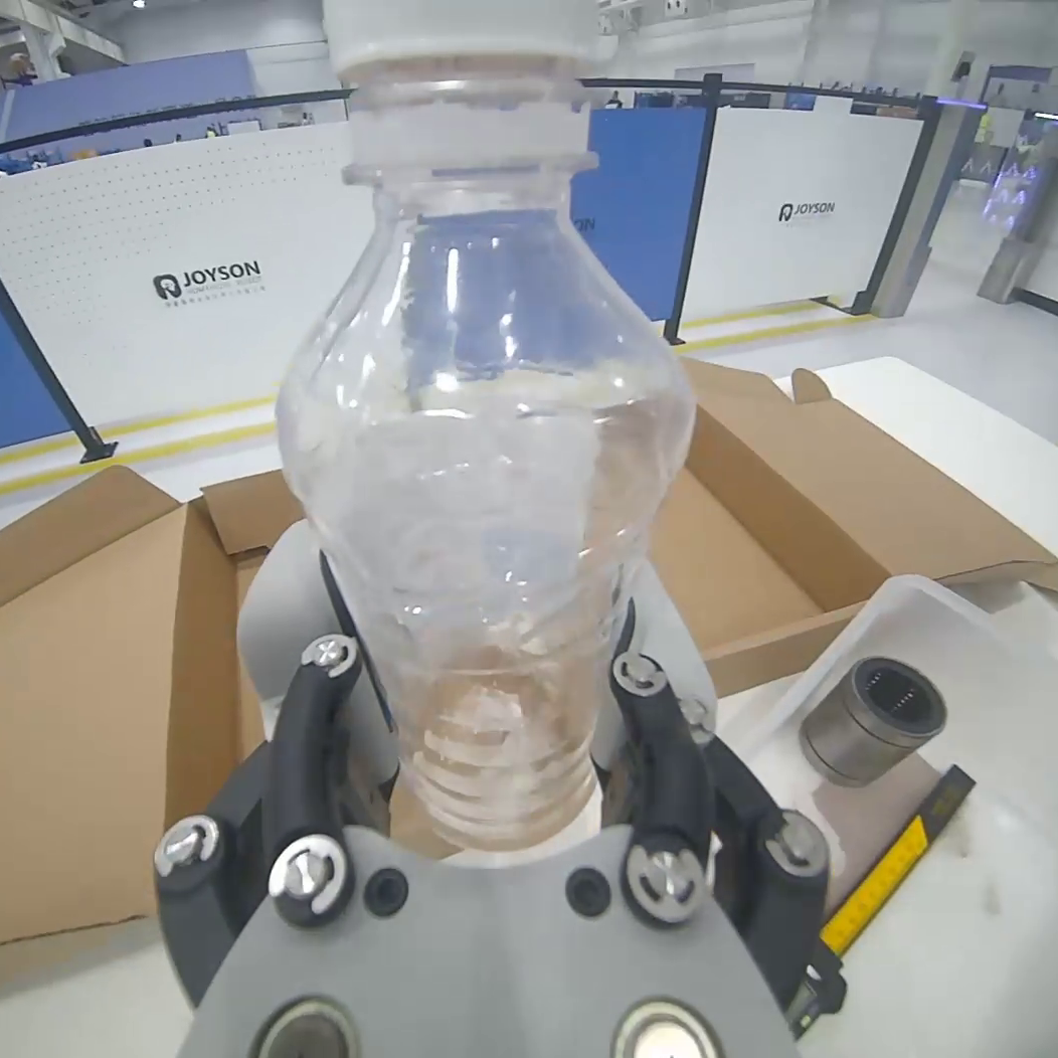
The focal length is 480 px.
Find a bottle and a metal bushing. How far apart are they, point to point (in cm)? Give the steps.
Bottle: pixel (503, 392), depth ≈ 7.2 cm
Metal bushing: pixel (883, 709), depth ≈ 25.7 cm
Offset across the image ≈ 24.5 cm
Depth offset = 25.7 − 7.2 = 18.5 cm
Total distance = √(offset across the image² + depth offset²) = √(24.5² + 18.5²) = 30.7 cm
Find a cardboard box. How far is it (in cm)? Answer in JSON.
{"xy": [78, 706], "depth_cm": 28.8}
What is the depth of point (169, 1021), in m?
0.219
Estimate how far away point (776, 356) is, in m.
2.342
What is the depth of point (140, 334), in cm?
186.0
